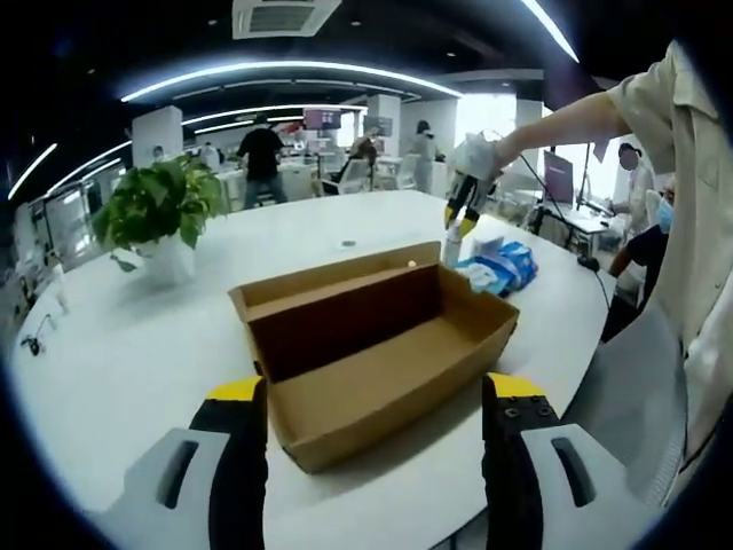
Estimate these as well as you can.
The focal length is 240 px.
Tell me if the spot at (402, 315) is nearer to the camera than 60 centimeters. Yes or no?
Yes.
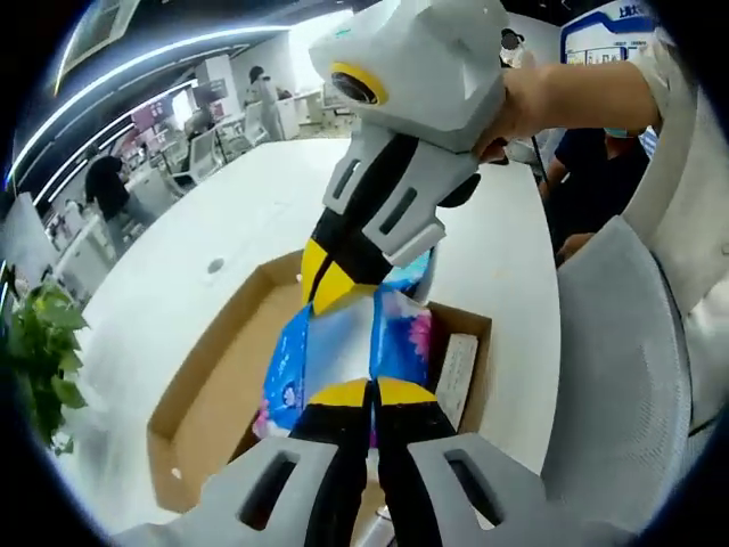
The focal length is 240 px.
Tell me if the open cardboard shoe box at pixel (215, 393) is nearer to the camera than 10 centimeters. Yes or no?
No.
